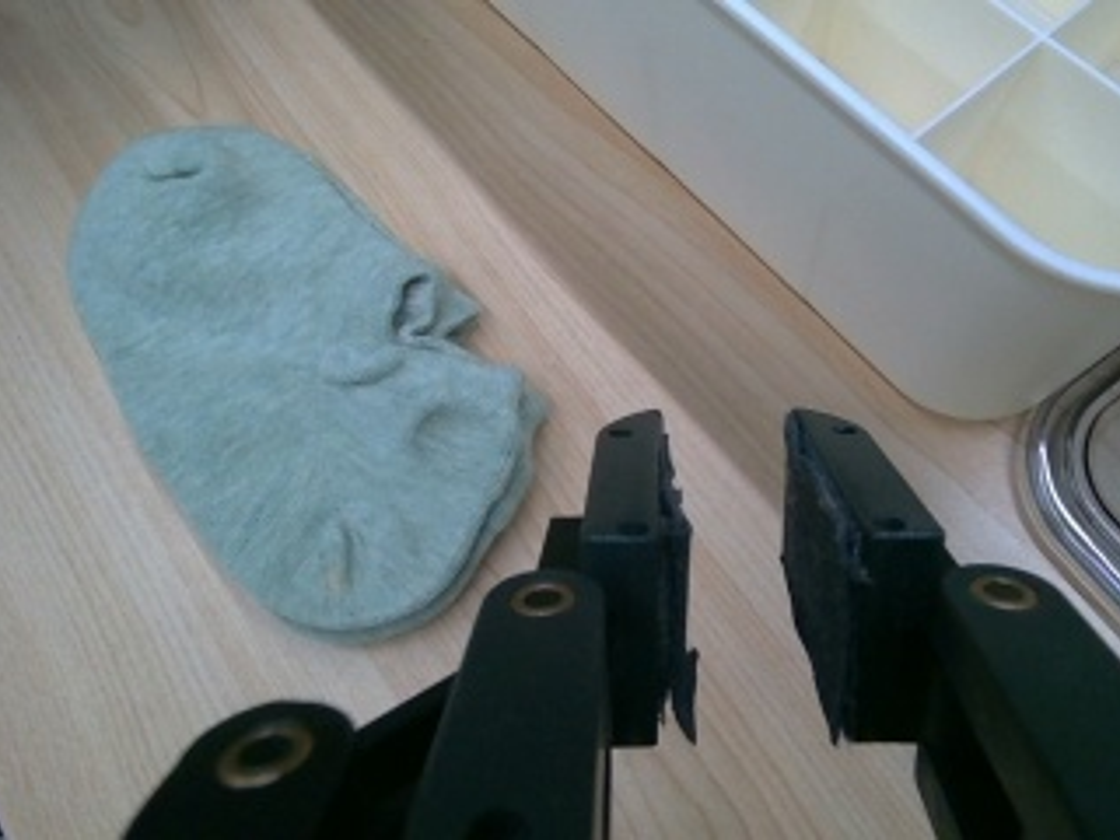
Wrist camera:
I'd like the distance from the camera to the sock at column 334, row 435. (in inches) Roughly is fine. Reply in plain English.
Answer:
In camera coordinates, the sock at column 334, row 435 has a depth of 7 inches.
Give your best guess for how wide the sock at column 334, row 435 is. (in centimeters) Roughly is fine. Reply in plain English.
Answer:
The sock at column 334, row 435 is roughly 8 centimeters across.
